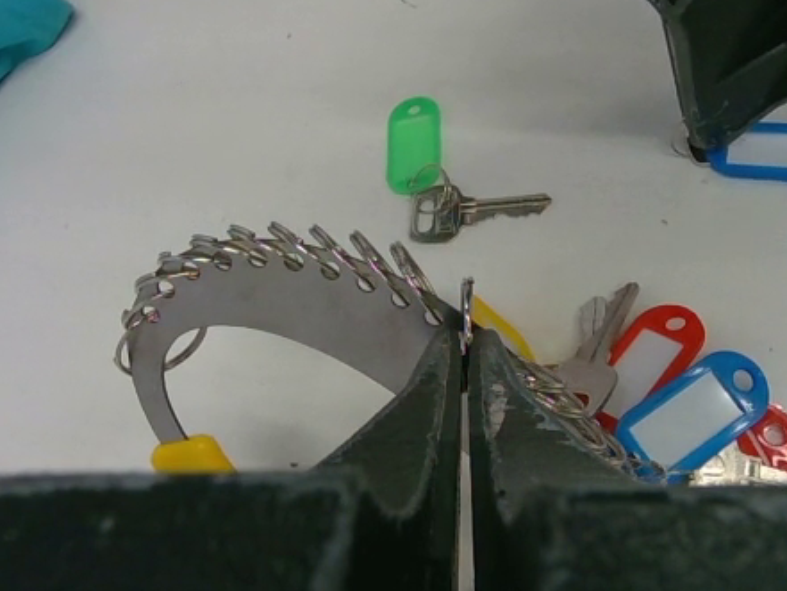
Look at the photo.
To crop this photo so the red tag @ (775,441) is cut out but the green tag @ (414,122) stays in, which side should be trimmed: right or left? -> right
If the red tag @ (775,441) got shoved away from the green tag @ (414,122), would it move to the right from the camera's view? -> yes
